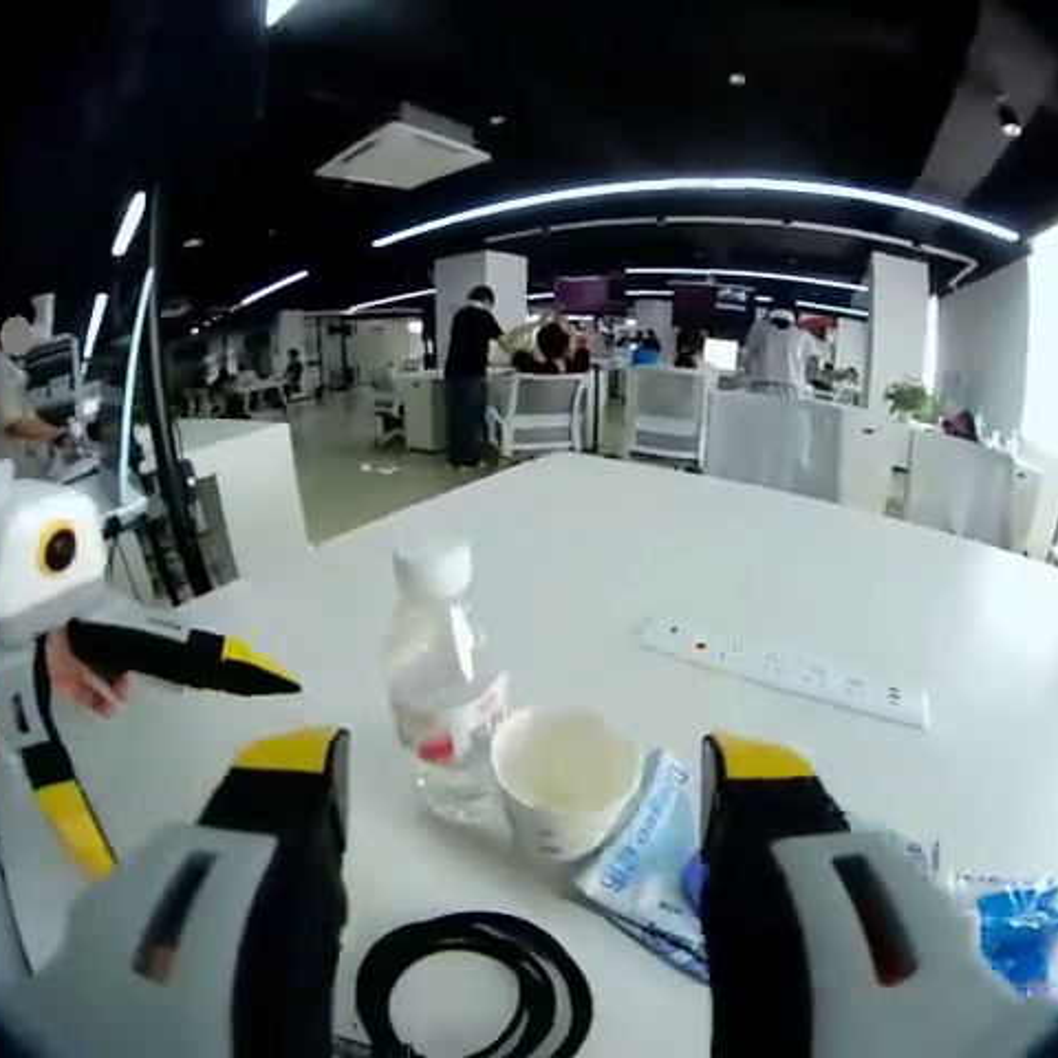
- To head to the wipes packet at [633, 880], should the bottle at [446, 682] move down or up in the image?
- down
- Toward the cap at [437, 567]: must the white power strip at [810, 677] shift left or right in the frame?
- left
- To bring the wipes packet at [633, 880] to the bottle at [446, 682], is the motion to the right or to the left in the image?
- left
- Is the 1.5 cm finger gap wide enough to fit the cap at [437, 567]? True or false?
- false
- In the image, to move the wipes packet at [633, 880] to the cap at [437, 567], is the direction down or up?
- up
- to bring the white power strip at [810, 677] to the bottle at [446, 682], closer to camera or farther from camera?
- closer
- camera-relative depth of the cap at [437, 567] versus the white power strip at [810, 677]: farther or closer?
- closer
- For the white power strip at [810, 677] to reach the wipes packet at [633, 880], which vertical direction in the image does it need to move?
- down
